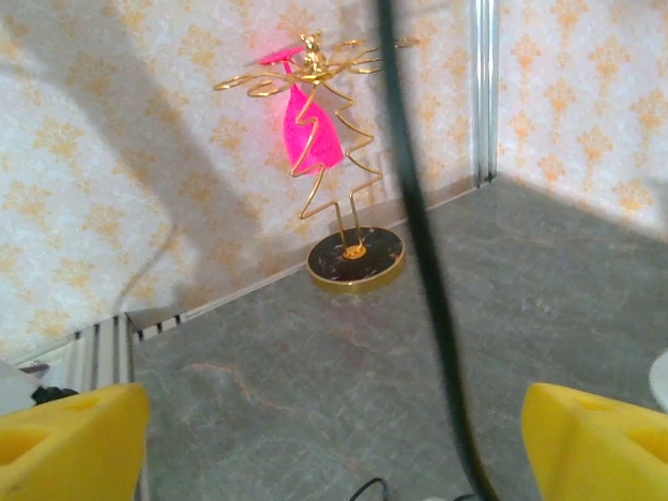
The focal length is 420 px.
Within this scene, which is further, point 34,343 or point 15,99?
point 34,343

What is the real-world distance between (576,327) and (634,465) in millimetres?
481

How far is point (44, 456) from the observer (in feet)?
0.21

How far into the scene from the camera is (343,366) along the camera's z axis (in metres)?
0.50

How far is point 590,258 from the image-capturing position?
56.7cm

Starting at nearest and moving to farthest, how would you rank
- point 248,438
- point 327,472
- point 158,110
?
point 327,472 < point 248,438 < point 158,110

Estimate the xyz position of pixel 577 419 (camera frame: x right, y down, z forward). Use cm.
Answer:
(4.4, 3.0, 7.5)

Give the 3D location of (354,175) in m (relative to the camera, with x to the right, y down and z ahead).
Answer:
(0.038, -0.136, 0.753)

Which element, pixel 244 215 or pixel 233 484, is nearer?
pixel 233 484

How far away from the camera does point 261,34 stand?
1.924ft

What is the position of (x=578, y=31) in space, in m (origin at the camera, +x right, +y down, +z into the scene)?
(0.350, -0.314, 0.589)

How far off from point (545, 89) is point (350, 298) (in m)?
0.47

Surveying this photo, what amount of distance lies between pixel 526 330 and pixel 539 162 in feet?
1.25

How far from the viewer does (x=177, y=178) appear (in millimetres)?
626

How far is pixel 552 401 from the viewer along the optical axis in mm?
83

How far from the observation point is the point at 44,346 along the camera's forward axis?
0.64m

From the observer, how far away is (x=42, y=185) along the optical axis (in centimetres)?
55.6

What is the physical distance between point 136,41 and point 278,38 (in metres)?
0.19

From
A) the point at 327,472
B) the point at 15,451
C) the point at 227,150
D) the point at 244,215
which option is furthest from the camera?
the point at 244,215

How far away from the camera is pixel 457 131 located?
0.81 meters

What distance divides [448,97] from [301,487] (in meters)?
0.67

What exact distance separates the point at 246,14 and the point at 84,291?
47.6cm

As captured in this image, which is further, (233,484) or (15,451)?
(233,484)
